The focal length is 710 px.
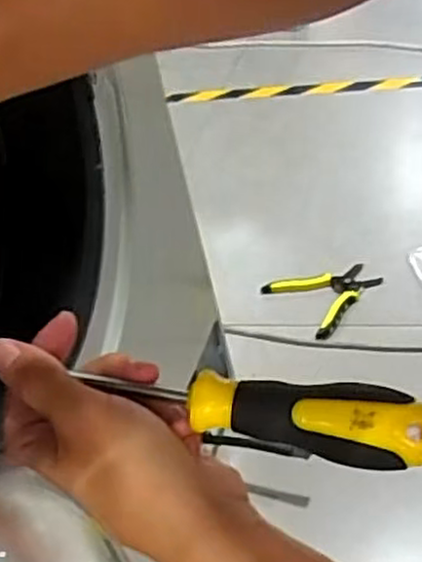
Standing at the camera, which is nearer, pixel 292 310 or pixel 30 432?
pixel 30 432

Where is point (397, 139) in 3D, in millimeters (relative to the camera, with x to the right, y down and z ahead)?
(356, -266, 1346)

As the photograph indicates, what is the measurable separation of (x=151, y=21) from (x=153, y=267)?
78.4cm

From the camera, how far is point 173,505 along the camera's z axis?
25.7 cm

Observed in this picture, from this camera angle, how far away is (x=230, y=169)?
1340 mm

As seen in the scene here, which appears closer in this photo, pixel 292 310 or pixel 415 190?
pixel 292 310

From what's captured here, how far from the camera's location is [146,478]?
0.853ft

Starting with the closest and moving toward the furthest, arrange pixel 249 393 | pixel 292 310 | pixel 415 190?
pixel 249 393, pixel 292 310, pixel 415 190

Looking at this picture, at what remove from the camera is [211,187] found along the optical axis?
1.314m

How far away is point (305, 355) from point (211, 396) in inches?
25.06

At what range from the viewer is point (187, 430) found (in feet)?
0.957

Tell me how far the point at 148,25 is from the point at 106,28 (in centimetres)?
1.4

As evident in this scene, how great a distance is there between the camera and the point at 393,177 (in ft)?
4.031

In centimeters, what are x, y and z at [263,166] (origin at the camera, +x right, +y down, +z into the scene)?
(10.1, -21.1, 134.0)

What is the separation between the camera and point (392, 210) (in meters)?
1.151

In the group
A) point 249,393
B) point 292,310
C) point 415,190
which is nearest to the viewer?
point 249,393

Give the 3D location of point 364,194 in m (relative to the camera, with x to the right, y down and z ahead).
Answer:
(0.265, -0.146, 1.206)

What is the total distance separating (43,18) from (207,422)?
0.516 feet

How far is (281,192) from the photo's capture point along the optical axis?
4.375ft

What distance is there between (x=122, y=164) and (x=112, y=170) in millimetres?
10

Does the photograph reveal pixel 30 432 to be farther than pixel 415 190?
No

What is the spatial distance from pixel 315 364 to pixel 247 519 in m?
0.635

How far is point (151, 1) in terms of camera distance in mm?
238
